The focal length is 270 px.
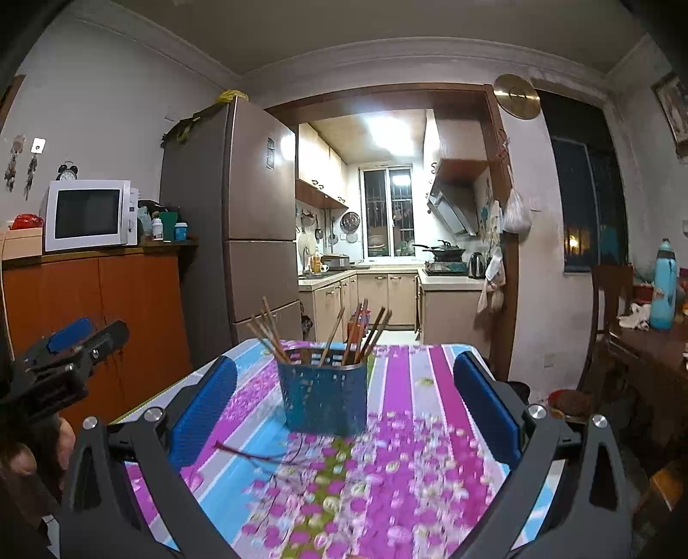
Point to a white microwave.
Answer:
[88, 215]

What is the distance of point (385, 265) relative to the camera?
11.388ft

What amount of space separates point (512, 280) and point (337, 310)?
5.329ft

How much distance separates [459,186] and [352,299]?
1713mm

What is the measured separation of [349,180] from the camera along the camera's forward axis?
144.65 inches

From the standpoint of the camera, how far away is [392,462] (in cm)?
32.5

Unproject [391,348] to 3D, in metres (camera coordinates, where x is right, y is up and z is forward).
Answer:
(0.141, -0.197, 0.787)

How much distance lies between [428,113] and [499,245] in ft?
4.528

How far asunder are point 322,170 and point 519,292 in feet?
7.269

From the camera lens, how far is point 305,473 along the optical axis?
1.010 feet

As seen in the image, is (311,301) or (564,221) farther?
(311,301)

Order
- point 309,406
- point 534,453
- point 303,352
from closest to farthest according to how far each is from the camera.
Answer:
point 534,453 → point 309,406 → point 303,352

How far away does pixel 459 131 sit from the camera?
1.531 m

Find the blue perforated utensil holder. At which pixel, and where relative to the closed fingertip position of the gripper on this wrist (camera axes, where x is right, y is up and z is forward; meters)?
[325,398], offset (-0.032, -0.140, 0.254)

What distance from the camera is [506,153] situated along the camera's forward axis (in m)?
1.227

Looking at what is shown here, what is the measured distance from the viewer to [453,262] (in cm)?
217.8

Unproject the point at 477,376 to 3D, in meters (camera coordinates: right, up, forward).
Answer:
(0.053, -0.037, 0.092)

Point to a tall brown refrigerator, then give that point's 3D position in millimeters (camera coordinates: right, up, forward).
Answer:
(258, 207), at (-407, 366, 1161)

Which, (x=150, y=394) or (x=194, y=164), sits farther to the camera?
(x=194, y=164)

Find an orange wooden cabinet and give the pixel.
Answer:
(99, 318)

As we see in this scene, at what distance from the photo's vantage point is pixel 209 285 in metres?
1.066
